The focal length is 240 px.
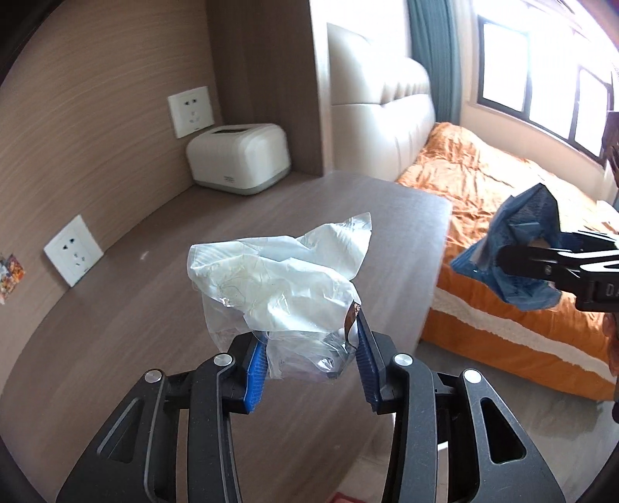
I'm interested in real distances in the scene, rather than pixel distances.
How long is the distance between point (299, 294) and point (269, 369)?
0.114 feet

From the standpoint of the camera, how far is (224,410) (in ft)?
0.20

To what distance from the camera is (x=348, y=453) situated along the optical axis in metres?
0.11

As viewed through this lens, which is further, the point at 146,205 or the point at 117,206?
the point at 146,205

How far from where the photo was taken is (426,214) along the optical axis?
11.17 inches

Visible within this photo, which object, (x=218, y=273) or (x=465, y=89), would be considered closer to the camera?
(x=218, y=273)

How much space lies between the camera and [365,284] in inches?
8.30

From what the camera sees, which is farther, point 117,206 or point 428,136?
point 428,136

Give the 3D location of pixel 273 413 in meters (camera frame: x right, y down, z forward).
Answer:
(-0.025, 0.105, 0.136)

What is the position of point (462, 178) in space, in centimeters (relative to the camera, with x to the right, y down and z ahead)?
(72.8, -38.6, 92.2)

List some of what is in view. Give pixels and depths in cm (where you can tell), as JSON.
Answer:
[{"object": "chip bag", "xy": [522, 232]}, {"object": "wooden bedside table", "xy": [155, 329], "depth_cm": 18.7}]

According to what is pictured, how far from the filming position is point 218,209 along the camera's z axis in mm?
330

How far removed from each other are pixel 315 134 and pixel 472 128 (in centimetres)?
211.9

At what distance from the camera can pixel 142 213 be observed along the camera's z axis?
0.33 metres

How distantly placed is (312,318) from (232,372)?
3.7 cm

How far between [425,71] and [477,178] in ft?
3.60

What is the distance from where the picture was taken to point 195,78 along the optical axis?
0.999 ft

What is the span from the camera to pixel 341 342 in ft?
0.30
